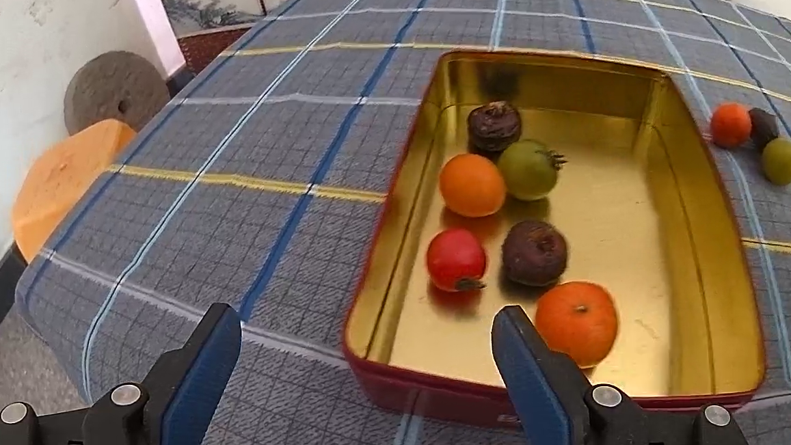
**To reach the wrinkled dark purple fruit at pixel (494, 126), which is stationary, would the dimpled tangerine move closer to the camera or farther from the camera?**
farther

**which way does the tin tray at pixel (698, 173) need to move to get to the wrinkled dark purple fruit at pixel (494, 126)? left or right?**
left

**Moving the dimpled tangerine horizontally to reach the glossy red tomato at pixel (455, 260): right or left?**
left

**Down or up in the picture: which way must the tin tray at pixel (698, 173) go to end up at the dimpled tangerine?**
down

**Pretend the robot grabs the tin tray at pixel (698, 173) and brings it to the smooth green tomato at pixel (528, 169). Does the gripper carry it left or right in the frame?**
left

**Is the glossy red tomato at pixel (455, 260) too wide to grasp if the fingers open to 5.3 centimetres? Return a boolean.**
False

